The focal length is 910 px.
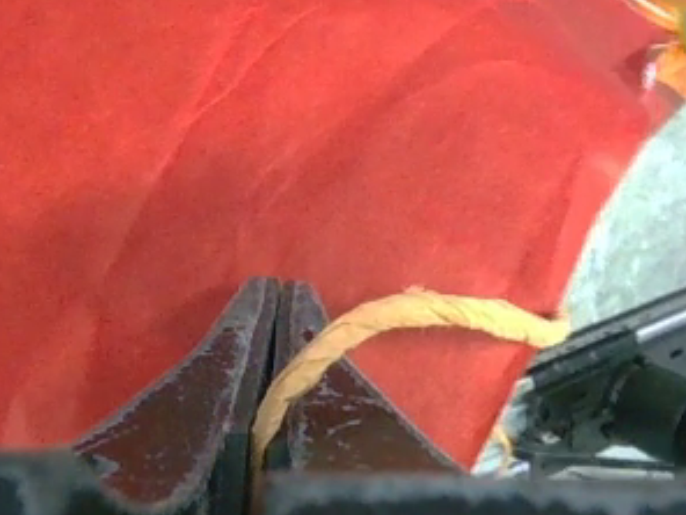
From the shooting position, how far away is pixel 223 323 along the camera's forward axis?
0.400ft

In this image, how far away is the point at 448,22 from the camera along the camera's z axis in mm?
174

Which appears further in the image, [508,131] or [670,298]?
[670,298]

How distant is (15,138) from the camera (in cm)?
17.7

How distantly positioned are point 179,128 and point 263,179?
0.020m

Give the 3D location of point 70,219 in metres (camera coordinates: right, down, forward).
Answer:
(-0.053, -0.008, 0.174)

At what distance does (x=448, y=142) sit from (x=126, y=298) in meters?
0.067

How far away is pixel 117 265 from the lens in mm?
172

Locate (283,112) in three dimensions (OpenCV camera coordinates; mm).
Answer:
(-11, -28, 174)

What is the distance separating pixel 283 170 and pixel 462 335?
0.150 feet

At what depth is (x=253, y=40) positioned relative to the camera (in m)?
0.178

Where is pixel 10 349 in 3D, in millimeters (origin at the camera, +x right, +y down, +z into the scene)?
(-63, 17, 172)

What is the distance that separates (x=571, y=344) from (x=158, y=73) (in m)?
0.533

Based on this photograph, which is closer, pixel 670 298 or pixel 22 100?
pixel 22 100

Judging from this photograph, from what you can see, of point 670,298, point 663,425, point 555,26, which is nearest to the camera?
point 555,26

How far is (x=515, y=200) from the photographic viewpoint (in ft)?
0.539

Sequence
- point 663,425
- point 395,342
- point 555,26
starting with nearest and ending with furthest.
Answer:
1. point 395,342
2. point 555,26
3. point 663,425

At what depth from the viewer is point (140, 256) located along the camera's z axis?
0.172 metres

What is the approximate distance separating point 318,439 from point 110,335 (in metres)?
0.093

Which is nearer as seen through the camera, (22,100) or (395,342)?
(395,342)

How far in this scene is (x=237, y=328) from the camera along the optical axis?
0.391 ft

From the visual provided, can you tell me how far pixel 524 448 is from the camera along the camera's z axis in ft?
2.147

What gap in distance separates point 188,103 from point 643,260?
22.28 inches
